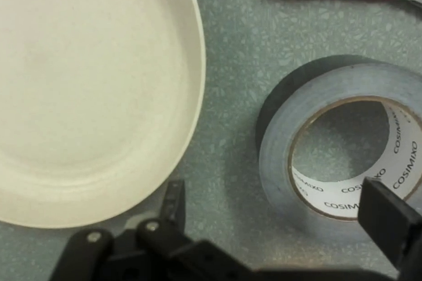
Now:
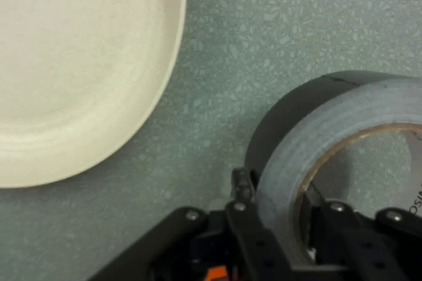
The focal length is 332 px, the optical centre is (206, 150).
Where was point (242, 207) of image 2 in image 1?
on the gripper
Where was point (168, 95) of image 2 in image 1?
[196, 137]
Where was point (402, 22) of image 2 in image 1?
[414, 57]
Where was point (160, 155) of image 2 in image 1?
[191, 190]
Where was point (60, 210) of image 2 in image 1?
hidden
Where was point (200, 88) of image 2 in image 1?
[224, 129]
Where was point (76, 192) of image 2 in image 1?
[119, 225]
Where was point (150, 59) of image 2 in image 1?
[177, 109]
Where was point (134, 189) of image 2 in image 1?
hidden
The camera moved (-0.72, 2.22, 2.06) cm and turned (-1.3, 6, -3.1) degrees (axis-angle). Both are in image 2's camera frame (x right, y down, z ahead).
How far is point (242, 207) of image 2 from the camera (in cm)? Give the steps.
Match in image 1: it moves with the camera, so can't triangulate
Depth ≈ 12.7 cm
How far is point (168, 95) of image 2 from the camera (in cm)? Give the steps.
Match in image 1: (196, 137)
Lens distortion: small
Corrected for the turn = (196, 137) rotated by (1.3, -6, 3.1) degrees = (162, 128)
Parallax in y = 128 − 95 = 33 px
Pixels from centre = 128 − 150 = -22 px
Depth = (focal length × move down − pixels from centre × move ahead) / parallax = (332 × 2.22 − (-22) × 2.06) / 33 = (737.04 − (-45.32)) / 33 = 782.36 / 33 = 23.7 cm
